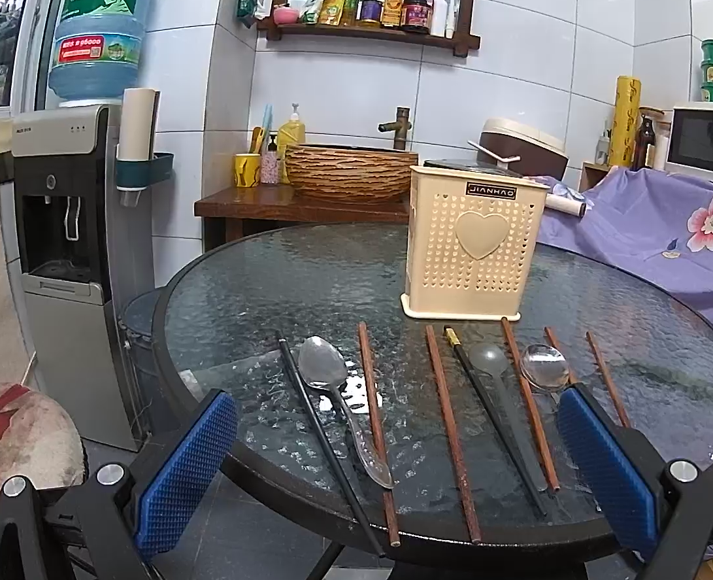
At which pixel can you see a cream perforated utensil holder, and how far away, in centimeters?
(475,253), 39.9 centimeters

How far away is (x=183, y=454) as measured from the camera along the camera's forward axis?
8.2 centimetres

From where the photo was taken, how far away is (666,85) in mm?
987

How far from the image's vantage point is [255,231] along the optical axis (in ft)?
3.444

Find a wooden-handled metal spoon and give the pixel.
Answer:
(542, 367)

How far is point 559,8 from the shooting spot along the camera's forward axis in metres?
1.117

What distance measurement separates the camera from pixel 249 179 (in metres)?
1.230

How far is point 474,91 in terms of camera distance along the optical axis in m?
1.273

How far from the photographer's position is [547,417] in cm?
27.2

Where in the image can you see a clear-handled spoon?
[328,376]

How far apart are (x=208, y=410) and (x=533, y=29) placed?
5.313 ft

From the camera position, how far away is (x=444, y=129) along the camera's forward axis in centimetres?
132.8

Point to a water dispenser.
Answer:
(66, 226)

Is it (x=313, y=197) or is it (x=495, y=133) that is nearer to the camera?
(x=313, y=197)

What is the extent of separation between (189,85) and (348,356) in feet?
3.096

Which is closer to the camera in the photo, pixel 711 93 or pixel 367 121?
pixel 711 93

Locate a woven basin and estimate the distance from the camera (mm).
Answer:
[350, 170], 973 mm

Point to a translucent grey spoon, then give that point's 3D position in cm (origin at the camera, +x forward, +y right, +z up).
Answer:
(490, 359), at (33.2, 11.6, -6.2)

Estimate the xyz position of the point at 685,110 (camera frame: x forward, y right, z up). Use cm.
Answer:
(83.6, 101.0, 55.6)

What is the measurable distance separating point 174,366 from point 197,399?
2.08 inches

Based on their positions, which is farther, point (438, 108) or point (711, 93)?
point (438, 108)

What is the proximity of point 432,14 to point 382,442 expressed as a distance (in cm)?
133.9

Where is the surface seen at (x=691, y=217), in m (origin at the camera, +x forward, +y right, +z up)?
(0.755, 0.860, 0.182)
